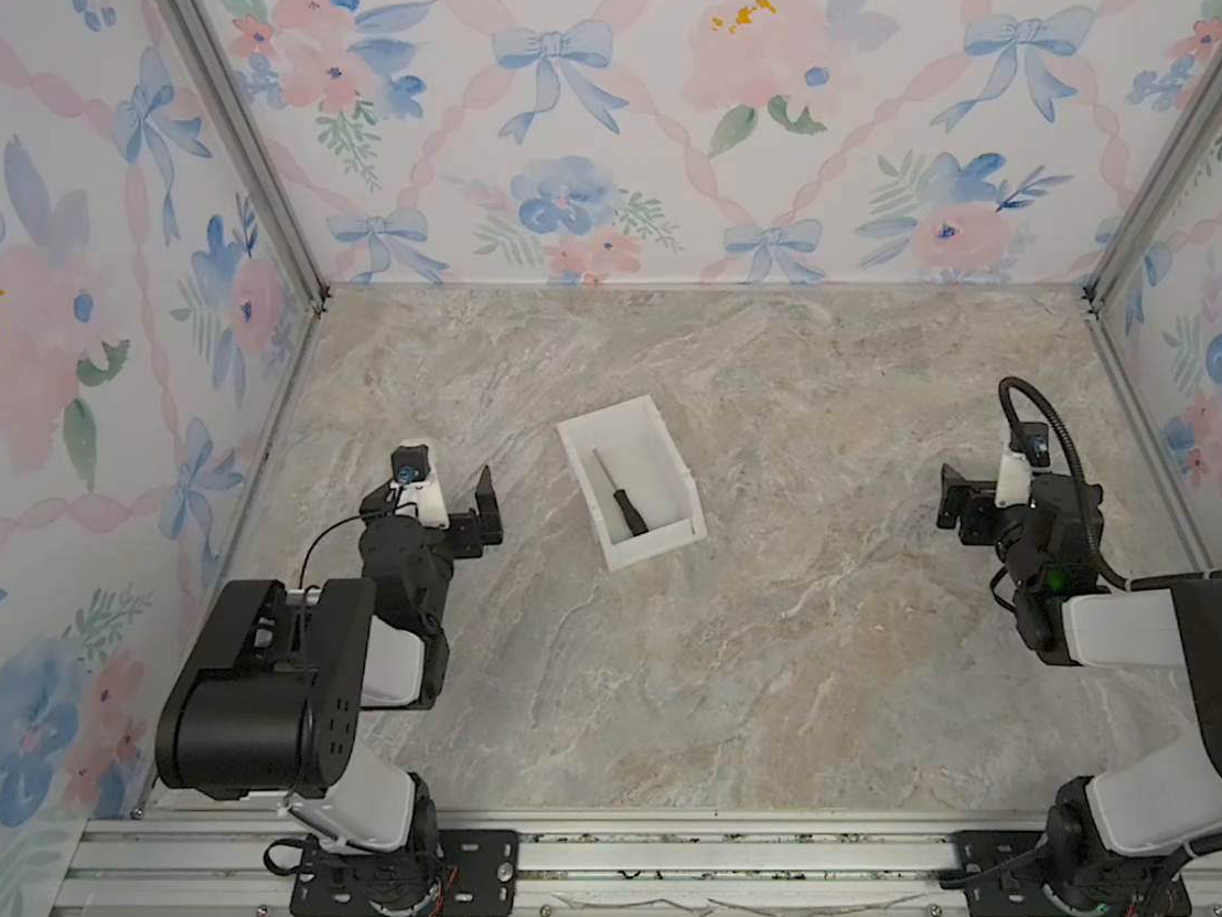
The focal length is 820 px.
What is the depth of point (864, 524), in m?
0.987
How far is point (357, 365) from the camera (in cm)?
114.2
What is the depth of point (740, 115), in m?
1.042
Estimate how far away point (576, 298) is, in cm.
122.2
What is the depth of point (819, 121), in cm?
105.3
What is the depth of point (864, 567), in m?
0.953
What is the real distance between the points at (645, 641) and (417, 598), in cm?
27.4
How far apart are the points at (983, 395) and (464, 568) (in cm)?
70.5
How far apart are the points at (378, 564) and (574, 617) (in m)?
0.277
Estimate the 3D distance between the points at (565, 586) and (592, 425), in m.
0.189
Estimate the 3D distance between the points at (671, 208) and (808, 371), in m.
0.299
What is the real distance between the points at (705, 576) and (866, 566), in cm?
18.7
